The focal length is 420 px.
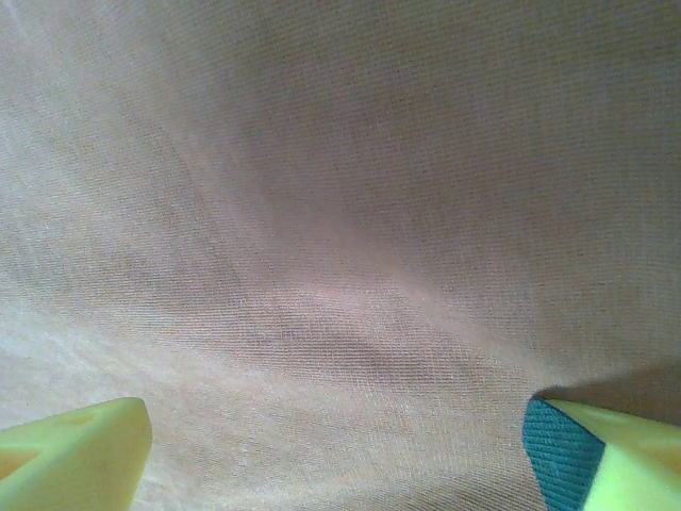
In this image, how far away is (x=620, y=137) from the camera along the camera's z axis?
0.226 ft

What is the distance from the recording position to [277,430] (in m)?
0.13

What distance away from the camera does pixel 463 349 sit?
0.307ft

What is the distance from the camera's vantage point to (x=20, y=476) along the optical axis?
61 millimetres

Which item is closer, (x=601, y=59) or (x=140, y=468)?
(x=601, y=59)

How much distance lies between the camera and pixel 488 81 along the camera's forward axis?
0.244 feet

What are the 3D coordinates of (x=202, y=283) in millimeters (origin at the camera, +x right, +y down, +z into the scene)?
(-39, 7, 117)

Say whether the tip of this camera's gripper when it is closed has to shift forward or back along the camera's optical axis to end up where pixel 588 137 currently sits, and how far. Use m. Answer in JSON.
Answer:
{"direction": "back", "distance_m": 0.022}

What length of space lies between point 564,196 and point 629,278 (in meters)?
0.02

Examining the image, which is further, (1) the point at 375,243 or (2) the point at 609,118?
(1) the point at 375,243

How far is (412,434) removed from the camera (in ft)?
0.36

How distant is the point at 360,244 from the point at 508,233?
32mm

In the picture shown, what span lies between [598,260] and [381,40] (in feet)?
0.19

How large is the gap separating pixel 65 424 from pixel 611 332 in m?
0.11

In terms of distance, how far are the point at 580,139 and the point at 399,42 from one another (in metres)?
0.04

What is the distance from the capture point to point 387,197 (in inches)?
3.57

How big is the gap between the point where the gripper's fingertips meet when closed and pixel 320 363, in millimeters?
20

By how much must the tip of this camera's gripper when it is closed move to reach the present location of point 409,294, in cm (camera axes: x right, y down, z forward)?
(1.5, -2.7, 0.4)

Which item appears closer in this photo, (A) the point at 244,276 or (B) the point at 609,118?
(B) the point at 609,118

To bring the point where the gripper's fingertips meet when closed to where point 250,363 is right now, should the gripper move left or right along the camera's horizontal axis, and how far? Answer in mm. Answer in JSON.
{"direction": "left", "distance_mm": 27}

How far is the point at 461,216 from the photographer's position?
8.5 centimetres

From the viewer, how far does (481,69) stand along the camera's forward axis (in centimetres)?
7.4

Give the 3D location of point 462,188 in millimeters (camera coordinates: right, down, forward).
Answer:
(24, -14, 83)

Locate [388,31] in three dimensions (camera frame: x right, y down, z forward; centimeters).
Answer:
(0.9, -4.2, 7.7)

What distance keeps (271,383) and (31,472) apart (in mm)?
66
